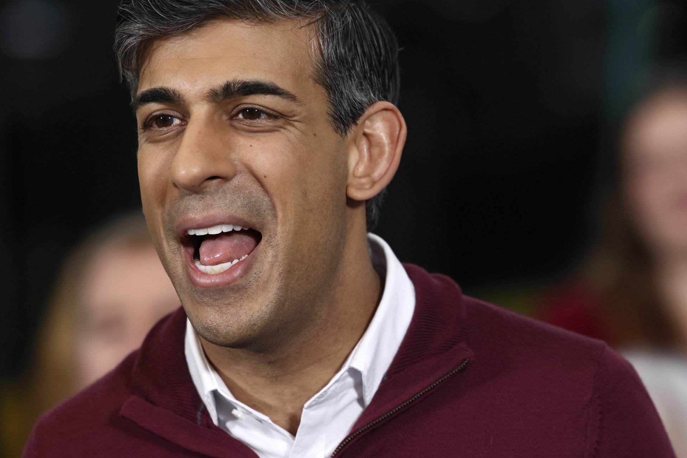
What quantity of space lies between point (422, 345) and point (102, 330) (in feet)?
8.90

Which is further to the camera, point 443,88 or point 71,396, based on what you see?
point 443,88

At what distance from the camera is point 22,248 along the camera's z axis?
27.3 feet

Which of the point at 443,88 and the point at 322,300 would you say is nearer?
the point at 322,300

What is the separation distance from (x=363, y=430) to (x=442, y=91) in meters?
7.45

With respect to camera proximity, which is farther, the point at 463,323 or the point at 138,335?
the point at 138,335

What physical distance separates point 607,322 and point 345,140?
337 centimetres

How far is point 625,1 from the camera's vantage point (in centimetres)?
1083

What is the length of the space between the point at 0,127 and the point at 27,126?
123mm

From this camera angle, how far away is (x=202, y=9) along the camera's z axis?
109 inches

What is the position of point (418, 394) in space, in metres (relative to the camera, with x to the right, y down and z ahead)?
(0.11, 0.24, 2.94)

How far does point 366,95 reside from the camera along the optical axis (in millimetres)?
3051

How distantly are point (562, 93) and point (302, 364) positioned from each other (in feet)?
26.8

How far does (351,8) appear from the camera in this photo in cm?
302

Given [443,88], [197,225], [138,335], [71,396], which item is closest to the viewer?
[197,225]

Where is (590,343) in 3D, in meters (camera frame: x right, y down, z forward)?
(0.38, 0.18, 3.12)

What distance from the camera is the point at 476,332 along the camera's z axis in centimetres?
316

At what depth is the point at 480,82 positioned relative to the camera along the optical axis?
10546mm

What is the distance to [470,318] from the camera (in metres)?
3.21

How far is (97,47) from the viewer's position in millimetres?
8517

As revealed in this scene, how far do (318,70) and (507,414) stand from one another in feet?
1.88

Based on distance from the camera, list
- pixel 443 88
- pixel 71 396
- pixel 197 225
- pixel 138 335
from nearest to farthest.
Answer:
pixel 197 225 → pixel 71 396 → pixel 138 335 → pixel 443 88

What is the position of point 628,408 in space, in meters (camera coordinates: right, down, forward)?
(0.42, 0.27, 2.99)
